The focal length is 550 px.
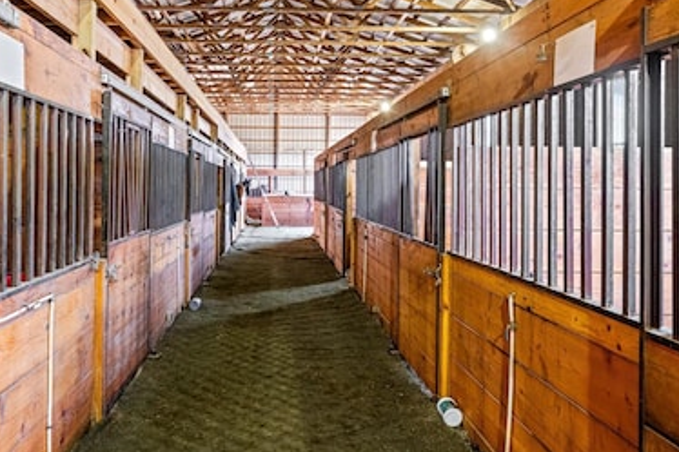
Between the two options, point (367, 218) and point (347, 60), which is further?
point (347, 60)

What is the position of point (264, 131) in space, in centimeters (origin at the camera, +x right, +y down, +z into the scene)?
(-317, -392, 2232)

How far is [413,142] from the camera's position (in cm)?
439

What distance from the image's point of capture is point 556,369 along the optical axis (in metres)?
2.20

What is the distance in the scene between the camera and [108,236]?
10.1 ft

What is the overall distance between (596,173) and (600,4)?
96cm

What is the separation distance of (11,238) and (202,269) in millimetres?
5512

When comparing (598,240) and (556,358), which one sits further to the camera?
(598,240)

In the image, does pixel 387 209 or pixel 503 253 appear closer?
pixel 503 253

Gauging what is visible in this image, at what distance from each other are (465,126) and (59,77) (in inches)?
85.8

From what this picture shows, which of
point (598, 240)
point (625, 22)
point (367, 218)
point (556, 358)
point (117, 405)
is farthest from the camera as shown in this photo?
point (367, 218)

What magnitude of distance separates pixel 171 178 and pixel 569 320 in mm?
4157

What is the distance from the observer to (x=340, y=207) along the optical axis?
904 cm

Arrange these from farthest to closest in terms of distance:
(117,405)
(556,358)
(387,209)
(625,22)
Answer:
(387,209) > (117,405) > (556,358) > (625,22)

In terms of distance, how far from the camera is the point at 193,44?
10823mm

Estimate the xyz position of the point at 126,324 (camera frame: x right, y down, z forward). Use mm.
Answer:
(-1423, 647, 3568)

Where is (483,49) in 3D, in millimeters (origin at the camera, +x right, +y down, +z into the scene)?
(713, -893, 2822)

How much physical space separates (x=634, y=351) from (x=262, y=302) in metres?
5.15

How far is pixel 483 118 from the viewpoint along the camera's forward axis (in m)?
3.02

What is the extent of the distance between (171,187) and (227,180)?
6181 millimetres

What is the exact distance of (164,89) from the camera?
4915 millimetres

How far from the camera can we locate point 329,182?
425 inches

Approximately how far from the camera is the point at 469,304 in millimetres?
3083
